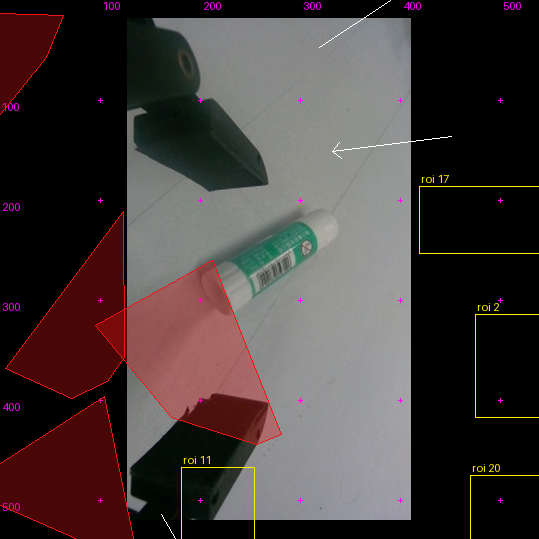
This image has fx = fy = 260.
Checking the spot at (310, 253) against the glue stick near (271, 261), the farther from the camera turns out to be the spot at (310, 253).
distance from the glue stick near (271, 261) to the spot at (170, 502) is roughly four inches
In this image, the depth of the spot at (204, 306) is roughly six inches.
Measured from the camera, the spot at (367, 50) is ten inches away.
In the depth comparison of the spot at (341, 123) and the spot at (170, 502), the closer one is the spot at (170, 502).
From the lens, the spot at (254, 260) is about five inches away.
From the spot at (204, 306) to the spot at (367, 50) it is twelve inches.
